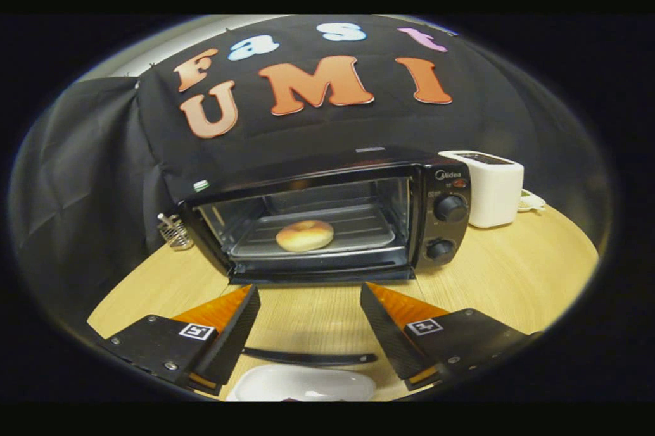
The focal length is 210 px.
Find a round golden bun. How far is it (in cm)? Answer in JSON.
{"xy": [305, 235], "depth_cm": 26.5}
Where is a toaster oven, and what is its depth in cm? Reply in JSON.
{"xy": [334, 218], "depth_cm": 36.0}
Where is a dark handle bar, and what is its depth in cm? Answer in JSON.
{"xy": [309, 358], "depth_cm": 18.1}
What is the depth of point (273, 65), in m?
0.51
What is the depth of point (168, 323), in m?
0.07
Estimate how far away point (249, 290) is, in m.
0.14
